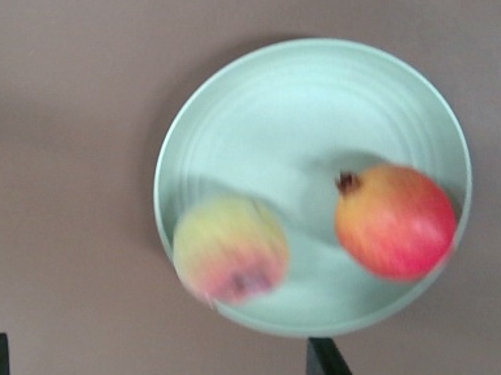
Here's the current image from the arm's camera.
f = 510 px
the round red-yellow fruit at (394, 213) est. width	7.6 cm
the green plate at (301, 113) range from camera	36.7 cm
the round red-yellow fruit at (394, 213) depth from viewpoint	32.1 cm
